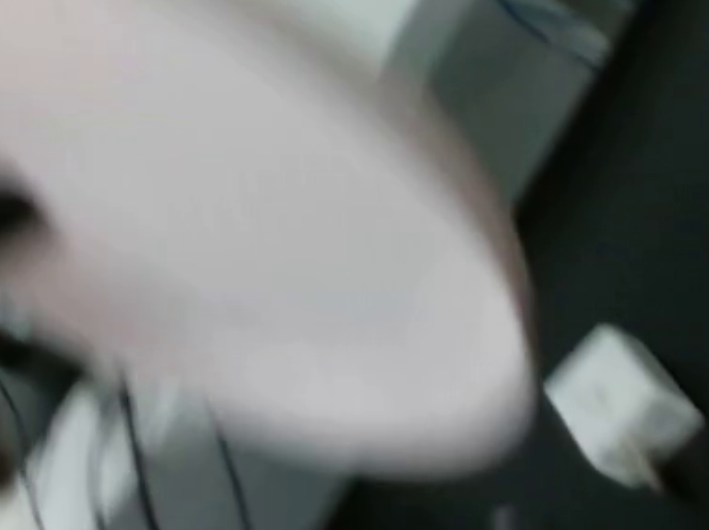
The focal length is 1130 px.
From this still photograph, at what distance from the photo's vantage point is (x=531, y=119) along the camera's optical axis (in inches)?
38.23

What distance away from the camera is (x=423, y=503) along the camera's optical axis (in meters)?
0.627

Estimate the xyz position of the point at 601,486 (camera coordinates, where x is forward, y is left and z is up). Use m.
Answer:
(0.530, -0.116, -0.104)

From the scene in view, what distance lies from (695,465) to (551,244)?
18.5 cm

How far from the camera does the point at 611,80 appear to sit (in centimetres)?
67.8

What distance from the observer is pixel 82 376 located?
2.807 feet

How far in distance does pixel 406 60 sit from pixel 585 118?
13.5 cm

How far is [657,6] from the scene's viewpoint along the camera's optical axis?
2.226 feet

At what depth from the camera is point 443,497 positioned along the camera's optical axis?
0.615 metres

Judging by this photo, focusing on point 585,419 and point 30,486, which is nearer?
point 585,419

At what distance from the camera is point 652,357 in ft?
1.763

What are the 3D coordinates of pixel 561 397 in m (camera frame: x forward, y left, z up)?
(0.541, -0.099, -0.063)

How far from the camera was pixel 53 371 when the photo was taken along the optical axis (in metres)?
0.904

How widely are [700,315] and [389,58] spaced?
300 mm

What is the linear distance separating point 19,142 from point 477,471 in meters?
0.374

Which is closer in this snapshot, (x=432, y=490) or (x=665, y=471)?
(x=665, y=471)

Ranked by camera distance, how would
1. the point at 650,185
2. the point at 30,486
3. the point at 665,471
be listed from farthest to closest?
the point at 30,486 → the point at 650,185 → the point at 665,471

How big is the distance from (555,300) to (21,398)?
498 mm

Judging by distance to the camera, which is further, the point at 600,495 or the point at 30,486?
the point at 30,486

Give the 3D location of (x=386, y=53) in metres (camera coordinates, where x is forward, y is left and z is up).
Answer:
(0.745, -0.021, 0.139)

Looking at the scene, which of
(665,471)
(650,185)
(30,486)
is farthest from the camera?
(30,486)

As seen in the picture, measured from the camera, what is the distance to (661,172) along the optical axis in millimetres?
605

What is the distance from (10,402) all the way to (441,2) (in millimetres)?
477
